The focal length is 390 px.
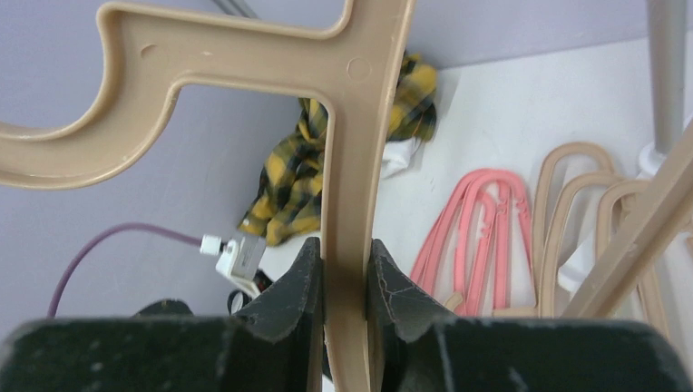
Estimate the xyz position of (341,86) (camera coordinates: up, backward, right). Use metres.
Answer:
(0.027, -0.096, -0.001)

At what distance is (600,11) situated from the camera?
53.3 cm

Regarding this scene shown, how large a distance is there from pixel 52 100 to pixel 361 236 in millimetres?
670

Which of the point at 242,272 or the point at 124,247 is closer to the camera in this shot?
the point at 242,272

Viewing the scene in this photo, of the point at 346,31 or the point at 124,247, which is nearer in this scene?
the point at 346,31

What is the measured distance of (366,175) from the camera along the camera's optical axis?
0.353ft

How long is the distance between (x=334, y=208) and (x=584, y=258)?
426 mm

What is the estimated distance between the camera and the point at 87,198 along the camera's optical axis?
632mm

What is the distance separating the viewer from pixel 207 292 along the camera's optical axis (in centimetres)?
79.8

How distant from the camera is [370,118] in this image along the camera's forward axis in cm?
10.0

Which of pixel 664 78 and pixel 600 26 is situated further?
pixel 600 26

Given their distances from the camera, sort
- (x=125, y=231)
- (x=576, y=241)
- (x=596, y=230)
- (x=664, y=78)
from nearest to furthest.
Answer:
(x=664, y=78) → (x=596, y=230) → (x=576, y=241) → (x=125, y=231)

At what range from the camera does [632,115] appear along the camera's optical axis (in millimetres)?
498

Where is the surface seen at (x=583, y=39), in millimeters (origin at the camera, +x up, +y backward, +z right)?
(233, -578, 354)

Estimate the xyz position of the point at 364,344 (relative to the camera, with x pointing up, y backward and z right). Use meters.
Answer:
(-0.048, -0.127, 0.006)

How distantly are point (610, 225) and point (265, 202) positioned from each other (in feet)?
1.988

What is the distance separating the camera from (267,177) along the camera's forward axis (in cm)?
82.1

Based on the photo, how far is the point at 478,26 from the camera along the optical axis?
630 mm

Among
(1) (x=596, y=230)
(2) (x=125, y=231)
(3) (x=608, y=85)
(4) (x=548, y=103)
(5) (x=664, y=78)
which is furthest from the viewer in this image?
(2) (x=125, y=231)

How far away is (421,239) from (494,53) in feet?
1.132

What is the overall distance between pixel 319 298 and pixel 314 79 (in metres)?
0.054

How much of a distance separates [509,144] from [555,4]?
0.666ft

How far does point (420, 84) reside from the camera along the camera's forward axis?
25.79 inches
